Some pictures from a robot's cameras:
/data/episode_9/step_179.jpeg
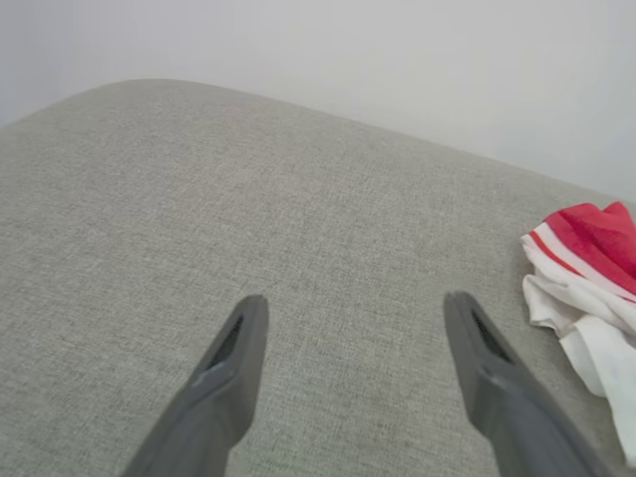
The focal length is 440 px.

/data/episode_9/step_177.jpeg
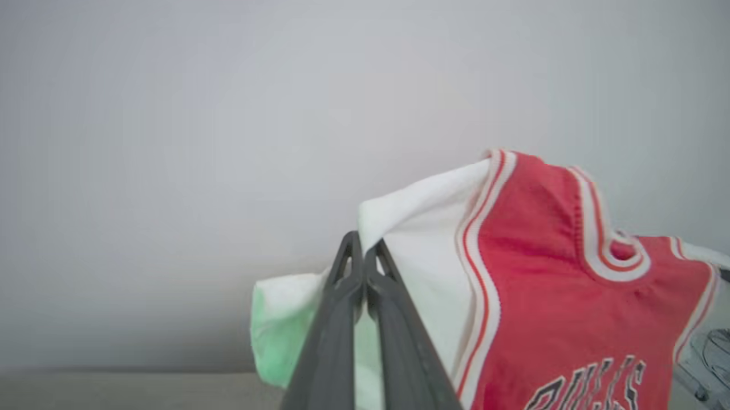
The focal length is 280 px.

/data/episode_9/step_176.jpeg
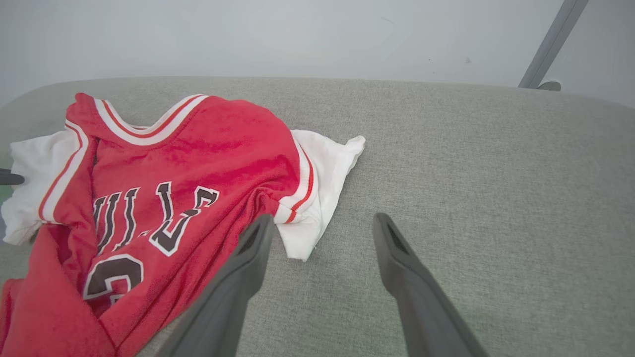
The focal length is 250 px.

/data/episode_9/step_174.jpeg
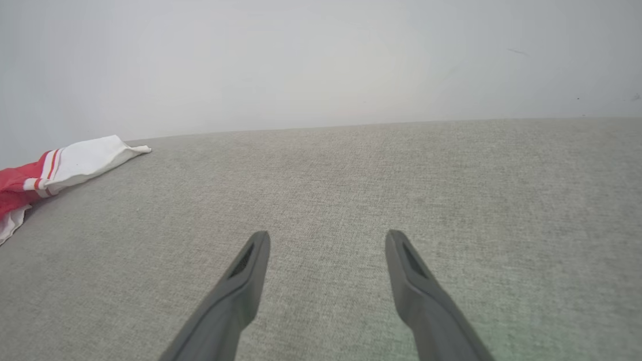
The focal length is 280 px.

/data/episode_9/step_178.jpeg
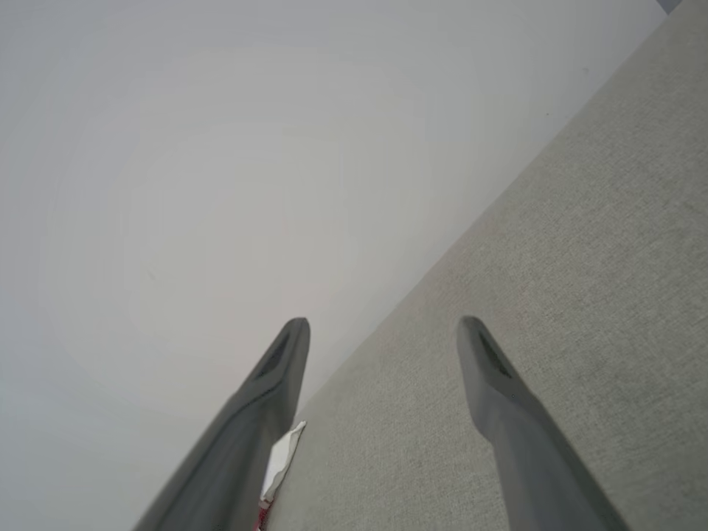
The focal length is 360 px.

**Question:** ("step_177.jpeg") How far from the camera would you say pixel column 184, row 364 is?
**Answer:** 35.6 cm

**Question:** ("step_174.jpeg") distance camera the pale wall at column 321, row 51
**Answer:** 43.3 cm

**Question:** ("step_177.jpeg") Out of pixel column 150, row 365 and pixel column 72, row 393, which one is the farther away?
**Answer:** Pixel column 150, row 365

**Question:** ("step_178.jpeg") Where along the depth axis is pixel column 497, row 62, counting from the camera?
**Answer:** 46.2 cm

